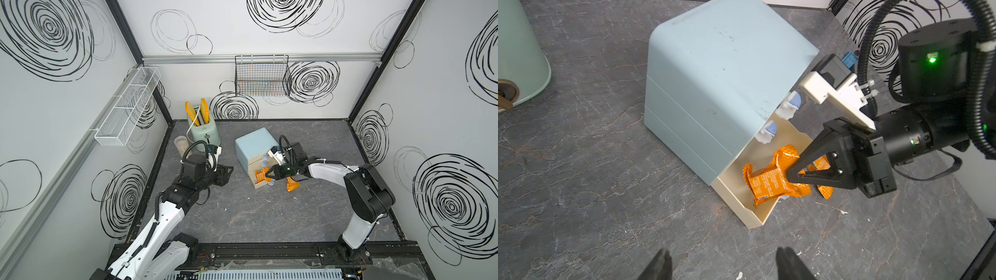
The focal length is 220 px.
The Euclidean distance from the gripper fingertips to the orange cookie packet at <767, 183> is 20.1 cm.
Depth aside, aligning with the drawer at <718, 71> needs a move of 0.5 cm to the left and 4.4 cm up.
